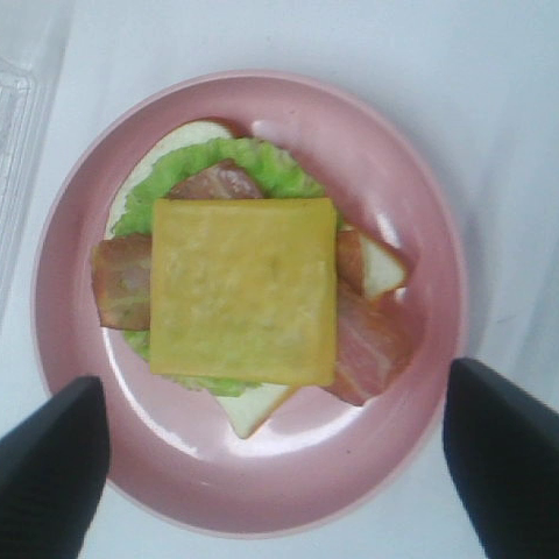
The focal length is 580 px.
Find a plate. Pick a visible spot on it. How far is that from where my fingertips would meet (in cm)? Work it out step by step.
Where the fingertips would meet: at (265, 409), depth ≈ 12.0 cm
Plate: at (325, 453), depth ≈ 27.5 cm
Forward = object depth - fingertip depth = 27.5 - 12.0 = 15.5 cm
Right of the fingertips ≈ 2.9 cm
Down from the fingertips ≈ 6.1 cm
Distance = √(forward² + right² + down²) = √(15.5² + 2.9² + 6.1²) = 16.9 cm
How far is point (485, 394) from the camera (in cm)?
10.2
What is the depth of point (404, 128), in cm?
27.3
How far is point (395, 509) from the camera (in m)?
0.274
